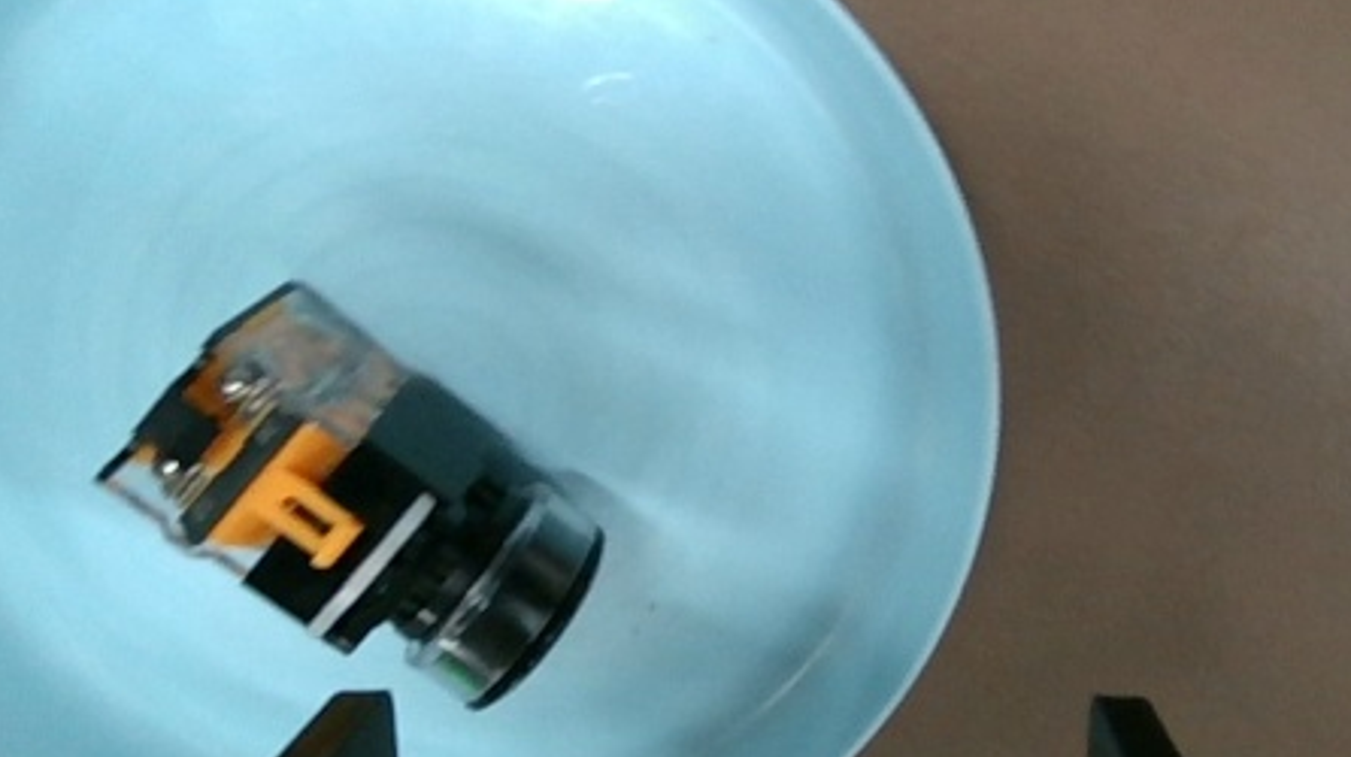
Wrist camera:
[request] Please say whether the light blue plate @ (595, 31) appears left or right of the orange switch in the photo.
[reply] right
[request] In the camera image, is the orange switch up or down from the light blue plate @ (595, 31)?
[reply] down
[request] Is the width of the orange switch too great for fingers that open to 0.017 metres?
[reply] yes
